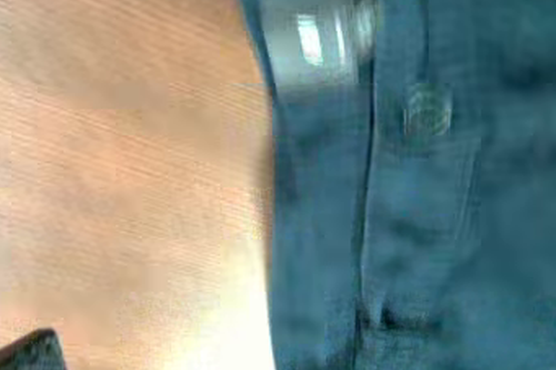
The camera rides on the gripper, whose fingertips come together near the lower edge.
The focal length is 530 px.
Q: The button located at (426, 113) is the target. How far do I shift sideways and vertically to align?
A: right 3.9 cm / up 0.1 cm
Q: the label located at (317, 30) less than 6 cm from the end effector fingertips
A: no
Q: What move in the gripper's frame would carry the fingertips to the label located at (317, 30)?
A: left 0.3 cm / up 3.5 cm / forward 11.6 cm
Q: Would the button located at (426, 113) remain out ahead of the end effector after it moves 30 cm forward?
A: no
